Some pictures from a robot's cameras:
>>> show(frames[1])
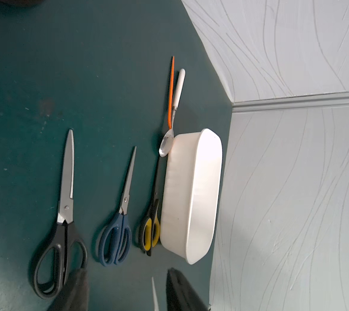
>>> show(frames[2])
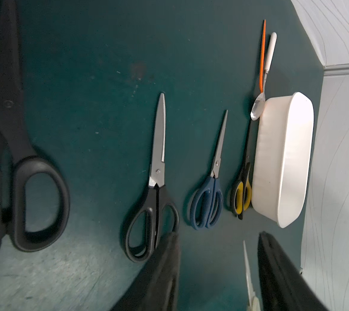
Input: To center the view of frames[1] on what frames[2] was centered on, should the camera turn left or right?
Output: Left.
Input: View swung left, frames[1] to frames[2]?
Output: Yes.
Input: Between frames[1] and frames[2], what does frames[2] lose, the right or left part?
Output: Right.
